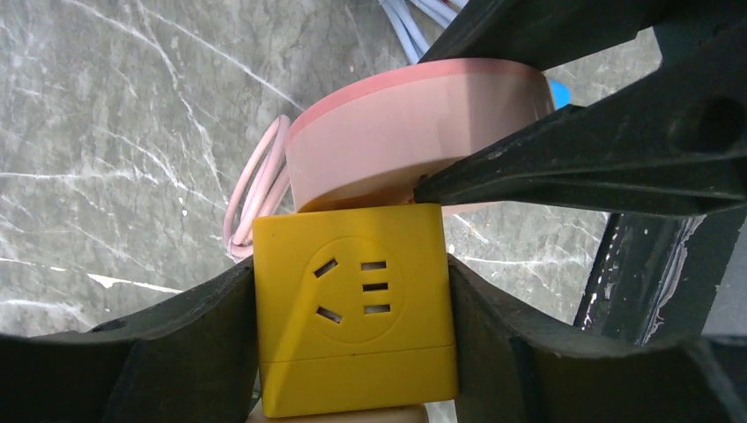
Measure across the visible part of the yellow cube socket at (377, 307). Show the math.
Physical span: about 5.7 cm
Edge pixels: (257, 318), (449, 302)
Span in the image = sqrt((449 - 257)^2 + (318 - 302)^2) = 193 px
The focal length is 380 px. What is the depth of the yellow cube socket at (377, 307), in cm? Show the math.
Distance = focal length * physical span / span in the image = 380 * 5.7 / 193 = 11.2 cm
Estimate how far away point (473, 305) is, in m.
0.098
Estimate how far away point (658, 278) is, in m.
0.351
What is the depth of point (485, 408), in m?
0.087
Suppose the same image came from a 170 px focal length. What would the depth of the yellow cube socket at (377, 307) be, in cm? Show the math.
Distance = focal length * physical span / span in the image = 170 * 5.7 / 193 = 5.0 cm
